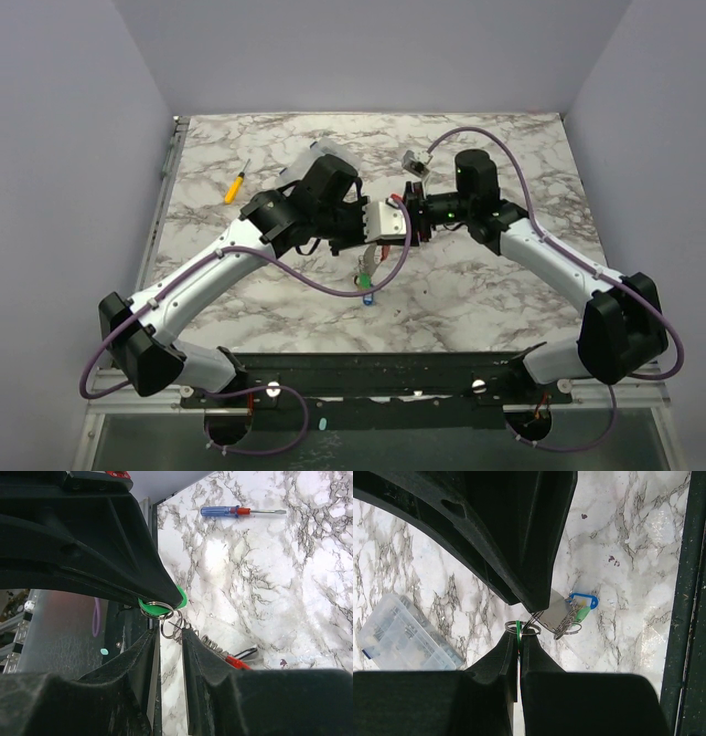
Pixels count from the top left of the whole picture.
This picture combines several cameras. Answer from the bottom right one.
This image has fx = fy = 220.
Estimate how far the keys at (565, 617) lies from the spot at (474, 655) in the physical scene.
Somewhere around 280 millimeters.
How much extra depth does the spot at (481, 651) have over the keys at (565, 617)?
About 222 millimeters further away.
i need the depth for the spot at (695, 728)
It's about 326 millimeters away.
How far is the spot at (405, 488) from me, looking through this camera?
Looks like 74 millimeters.
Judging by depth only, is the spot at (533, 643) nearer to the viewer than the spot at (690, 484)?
Yes.
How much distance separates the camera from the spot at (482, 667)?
The camera is 82 millimeters from the spot at (482, 667).
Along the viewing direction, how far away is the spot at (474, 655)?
Estimated at 419 millimeters.
